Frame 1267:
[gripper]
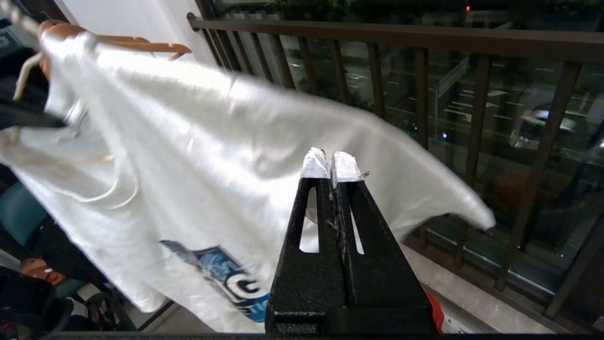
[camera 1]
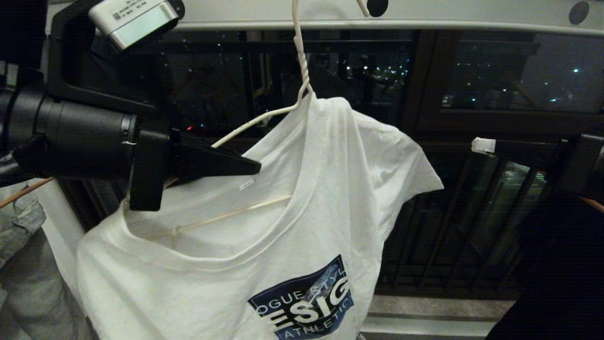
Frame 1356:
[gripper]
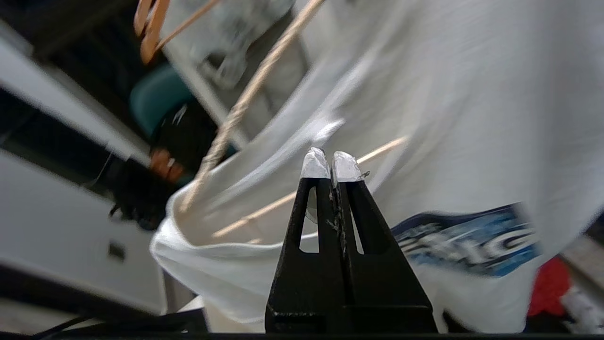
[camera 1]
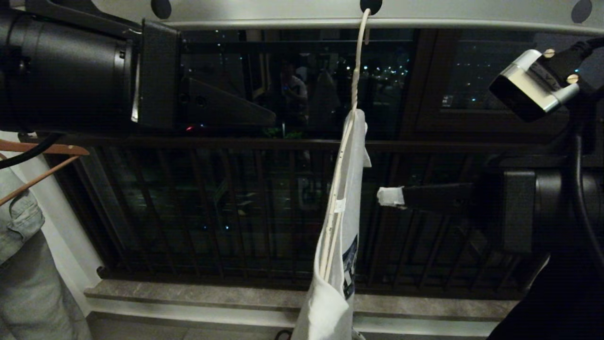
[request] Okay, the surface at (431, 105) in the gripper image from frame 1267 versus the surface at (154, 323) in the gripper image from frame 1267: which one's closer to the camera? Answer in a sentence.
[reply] Weighing the surface at (431, 105) in the gripper image from frame 1267 against the surface at (154, 323) in the gripper image from frame 1267 for camera distance, the nearer is the surface at (431, 105) in the gripper image from frame 1267.
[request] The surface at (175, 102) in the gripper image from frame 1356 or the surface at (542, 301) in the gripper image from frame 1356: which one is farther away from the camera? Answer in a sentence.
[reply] Of the surface at (175, 102) in the gripper image from frame 1356 and the surface at (542, 301) in the gripper image from frame 1356, the one with the larger depth is the surface at (175, 102) in the gripper image from frame 1356.
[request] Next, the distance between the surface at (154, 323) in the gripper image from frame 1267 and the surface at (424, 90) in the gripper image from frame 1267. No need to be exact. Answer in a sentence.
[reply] A string stretched from the surface at (154, 323) in the gripper image from frame 1267 to the surface at (424, 90) in the gripper image from frame 1267 would measure 142 centimeters.
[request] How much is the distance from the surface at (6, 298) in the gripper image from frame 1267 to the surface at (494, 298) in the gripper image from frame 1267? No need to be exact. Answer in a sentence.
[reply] The segment joining the surface at (6, 298) in the gripper image from frame 1267 and the surface at (494, 298) in the gripper image from frame 1267 has a length of 113 centimeters.
